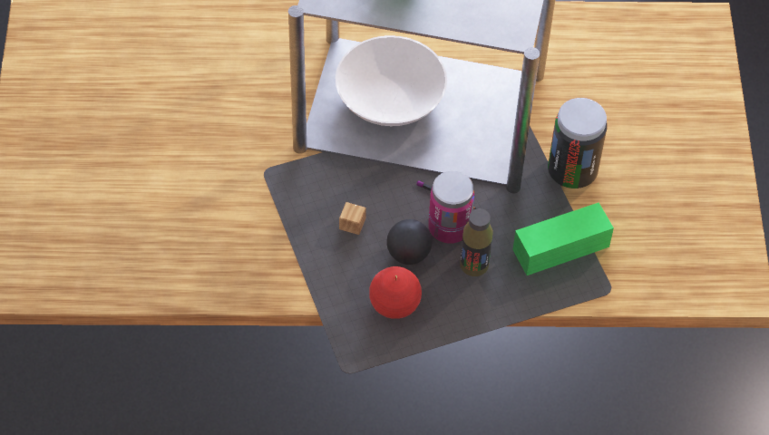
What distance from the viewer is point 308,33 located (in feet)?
9.50

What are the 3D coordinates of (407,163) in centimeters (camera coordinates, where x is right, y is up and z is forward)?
(3.5, 8.2, 274.6)

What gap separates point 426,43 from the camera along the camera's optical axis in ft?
9.48

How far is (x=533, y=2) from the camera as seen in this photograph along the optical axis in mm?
2518

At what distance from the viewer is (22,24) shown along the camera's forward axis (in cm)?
289.4

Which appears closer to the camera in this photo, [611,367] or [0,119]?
[0,119]

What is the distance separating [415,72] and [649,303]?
53.1 centimetres

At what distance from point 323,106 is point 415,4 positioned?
348 millimetres

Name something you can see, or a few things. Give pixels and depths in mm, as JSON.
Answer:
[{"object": "block", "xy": [562, 238], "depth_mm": 2619}, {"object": "jar", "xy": [577, 143], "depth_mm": 2635}]

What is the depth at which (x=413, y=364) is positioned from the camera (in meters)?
3.58

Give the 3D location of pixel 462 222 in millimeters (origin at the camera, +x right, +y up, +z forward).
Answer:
(113, -7, 2626)

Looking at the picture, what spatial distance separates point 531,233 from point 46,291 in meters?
0.71

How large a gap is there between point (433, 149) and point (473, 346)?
0.93 m

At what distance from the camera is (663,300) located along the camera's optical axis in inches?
103.35

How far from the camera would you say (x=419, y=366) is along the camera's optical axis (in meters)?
3.58

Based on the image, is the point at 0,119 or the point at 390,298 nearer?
the point at 390,298

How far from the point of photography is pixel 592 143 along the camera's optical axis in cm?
263.7
